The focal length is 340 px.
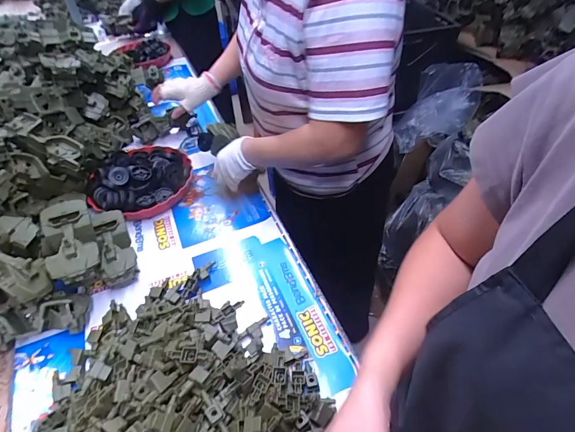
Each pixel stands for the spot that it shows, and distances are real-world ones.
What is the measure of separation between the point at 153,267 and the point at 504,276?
64.0 cm

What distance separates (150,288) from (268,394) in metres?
0.335

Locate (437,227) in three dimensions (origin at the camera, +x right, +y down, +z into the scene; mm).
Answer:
(168, 13, 383)

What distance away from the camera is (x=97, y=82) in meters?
0.921

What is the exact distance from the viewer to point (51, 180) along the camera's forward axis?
2.457 feet

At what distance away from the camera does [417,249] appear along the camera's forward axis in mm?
389

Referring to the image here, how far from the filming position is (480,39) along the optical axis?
120.8 cm

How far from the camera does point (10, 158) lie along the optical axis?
68.5 centimetres

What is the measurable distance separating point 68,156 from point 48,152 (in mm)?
38

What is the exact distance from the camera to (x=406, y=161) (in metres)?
1.303

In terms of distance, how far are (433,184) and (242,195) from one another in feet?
1.987

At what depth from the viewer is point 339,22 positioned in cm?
43.1

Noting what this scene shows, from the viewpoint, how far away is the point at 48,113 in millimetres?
769

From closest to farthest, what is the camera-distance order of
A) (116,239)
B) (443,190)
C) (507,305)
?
1. (507,305)
2. (116,239)
3. (443,190)

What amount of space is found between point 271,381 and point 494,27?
1.384m

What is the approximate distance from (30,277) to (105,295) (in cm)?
13.1

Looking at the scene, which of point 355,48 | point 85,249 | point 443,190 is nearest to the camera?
point 355,48

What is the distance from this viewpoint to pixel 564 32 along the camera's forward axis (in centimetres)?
104.7

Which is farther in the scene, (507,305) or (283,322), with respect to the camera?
(283,322)

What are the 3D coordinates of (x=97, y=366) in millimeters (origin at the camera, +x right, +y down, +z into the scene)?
(-271, 214, 489)

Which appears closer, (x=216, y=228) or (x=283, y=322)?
(x=283, y=322)

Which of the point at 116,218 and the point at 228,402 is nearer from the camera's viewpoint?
the point at 228,402

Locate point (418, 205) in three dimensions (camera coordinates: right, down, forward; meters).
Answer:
(0.407, -0.033, 1.071)
